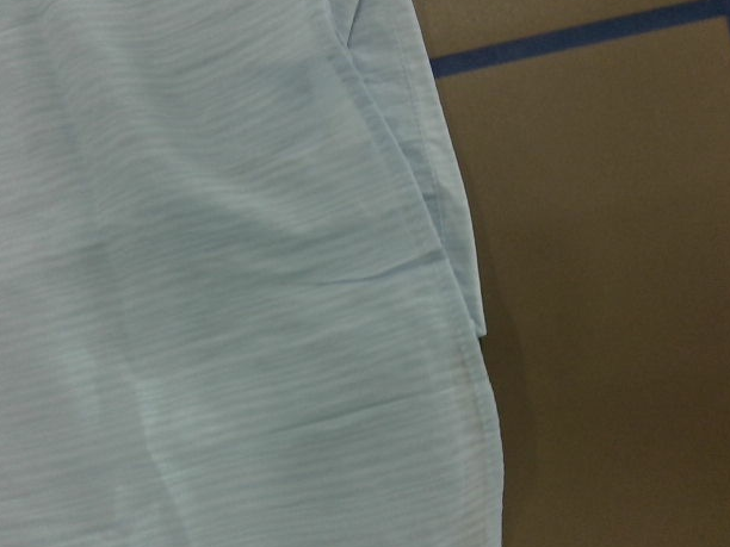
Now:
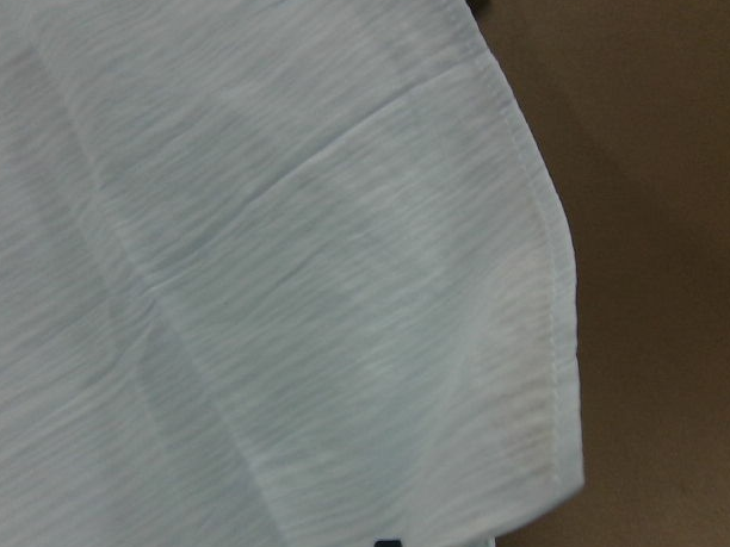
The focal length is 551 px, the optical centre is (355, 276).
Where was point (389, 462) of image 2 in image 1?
out of view
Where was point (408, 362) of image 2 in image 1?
out of view
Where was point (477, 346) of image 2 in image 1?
out of view
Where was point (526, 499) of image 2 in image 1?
out of view
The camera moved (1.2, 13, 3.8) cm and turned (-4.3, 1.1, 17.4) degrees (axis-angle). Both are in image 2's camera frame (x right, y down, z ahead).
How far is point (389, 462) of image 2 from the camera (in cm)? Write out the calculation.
Same point in image 1: out of view, so can't triangulate
Depth by eye ≈ 19.9 cm
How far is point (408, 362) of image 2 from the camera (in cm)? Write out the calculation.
Same point in image 1: out of view, so can't triangulate
Depth by eye ≈ 20.8 cm
